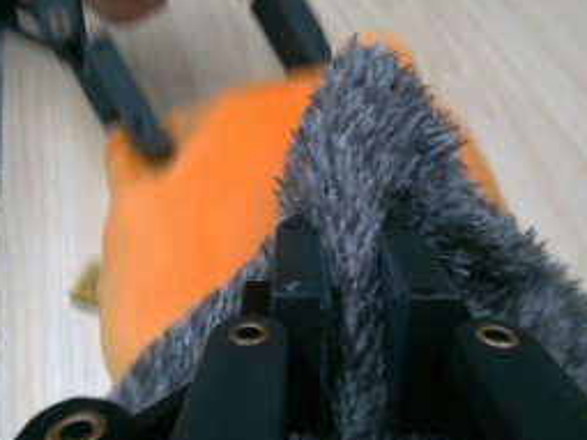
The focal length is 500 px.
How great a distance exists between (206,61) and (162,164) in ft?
0.576

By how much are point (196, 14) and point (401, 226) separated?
0.280 metres

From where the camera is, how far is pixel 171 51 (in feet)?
0.989

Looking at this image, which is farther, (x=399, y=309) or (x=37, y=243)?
(x=37, y=243)

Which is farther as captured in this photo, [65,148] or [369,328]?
[65,148]

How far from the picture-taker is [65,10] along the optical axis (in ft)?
0.456

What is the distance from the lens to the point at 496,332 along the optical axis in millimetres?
69

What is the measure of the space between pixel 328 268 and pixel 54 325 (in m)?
0.165

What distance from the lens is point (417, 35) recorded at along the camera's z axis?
1.023 feet

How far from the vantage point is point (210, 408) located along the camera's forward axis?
5.5cm

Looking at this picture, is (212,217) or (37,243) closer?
(212,217)

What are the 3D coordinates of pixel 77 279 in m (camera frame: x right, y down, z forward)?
(-0.095, 0.026, 0.218)

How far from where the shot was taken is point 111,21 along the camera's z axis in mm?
218

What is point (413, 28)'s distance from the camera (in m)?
0.316

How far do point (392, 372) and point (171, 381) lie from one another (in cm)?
3.9

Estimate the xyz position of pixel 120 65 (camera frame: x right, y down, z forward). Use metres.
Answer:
(-0.049, -0.044, 0.142)

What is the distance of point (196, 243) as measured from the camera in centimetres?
11.0

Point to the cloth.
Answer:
(401, 171)
